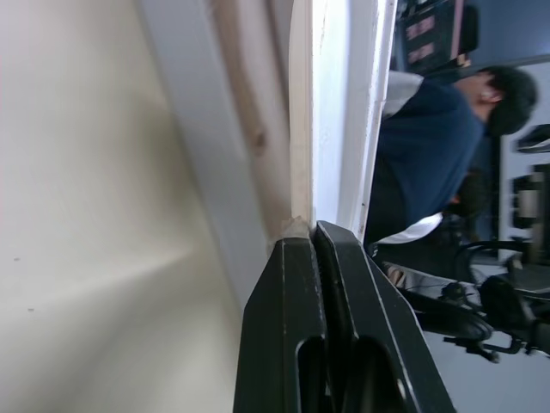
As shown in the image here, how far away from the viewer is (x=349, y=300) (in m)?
0.062

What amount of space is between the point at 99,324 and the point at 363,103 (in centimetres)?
10.2

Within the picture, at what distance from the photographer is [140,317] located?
95 mm

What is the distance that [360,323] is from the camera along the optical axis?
0.059 meters

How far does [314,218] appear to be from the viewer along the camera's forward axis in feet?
0.306

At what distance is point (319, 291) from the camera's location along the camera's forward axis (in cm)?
6.5

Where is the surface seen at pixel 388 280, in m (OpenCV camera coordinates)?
(0.023, 0.015, 0.068)

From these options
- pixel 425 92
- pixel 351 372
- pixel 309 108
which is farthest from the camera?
pixel 425 92

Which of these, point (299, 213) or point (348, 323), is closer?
point (348, 323)

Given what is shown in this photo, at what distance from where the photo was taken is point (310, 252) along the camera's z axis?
7.3cm

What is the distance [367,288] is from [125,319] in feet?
0.215

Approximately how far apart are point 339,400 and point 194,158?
0.086m

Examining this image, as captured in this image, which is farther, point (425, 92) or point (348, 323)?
point (425, 92)

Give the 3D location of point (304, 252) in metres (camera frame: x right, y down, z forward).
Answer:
(0.006, 0.010, 0.073)

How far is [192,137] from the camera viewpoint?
0.375 feet

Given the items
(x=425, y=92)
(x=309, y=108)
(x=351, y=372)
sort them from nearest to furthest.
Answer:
(x=351, y=372)
(x=309, y=108)
(x=425, y=92)

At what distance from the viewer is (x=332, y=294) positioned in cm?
6.7

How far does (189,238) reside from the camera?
11.3 cm

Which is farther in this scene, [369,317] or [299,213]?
[299,213]

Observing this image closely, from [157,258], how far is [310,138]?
0.189ft

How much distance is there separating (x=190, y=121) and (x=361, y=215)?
0.237 feet

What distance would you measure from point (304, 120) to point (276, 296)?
45 millimetres

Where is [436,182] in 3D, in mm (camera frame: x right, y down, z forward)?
(406, -63, 852)
